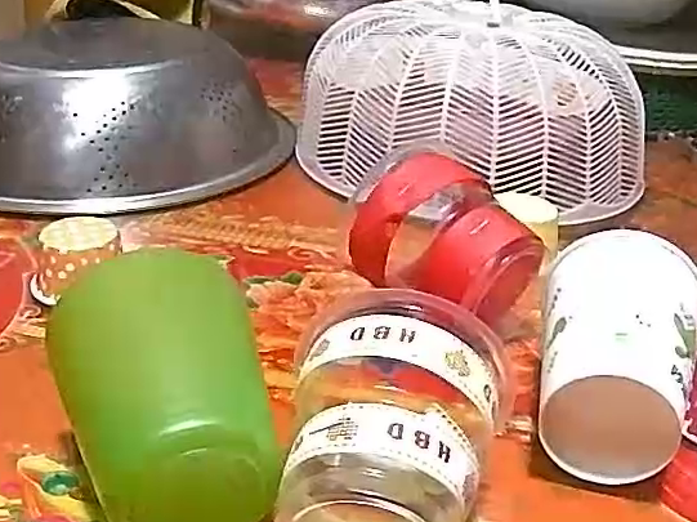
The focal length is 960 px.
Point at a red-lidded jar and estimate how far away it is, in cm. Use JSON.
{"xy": [447, 236], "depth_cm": 40.5}
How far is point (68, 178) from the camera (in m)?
0.53
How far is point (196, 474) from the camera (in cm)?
28.2
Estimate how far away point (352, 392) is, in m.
0.29
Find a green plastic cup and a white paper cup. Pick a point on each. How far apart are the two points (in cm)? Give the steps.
Green plastic cup: pixel (164, 404), depth ≈ 28.6 cm
White paper cup: pixel (621, 352), depth ≈ 32.4 cm
Gap across the image ≈ 15.3 cm
Depth gap = 32.4 - 28.6 = 3.8 cm
Straight-line distance = sqrt(gap across the image^2 + depth gap^2) = sqrt(15.3^2 + 3.8^2) = 15.8 cm
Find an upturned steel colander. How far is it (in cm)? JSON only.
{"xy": [106, 126], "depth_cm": 53.8}
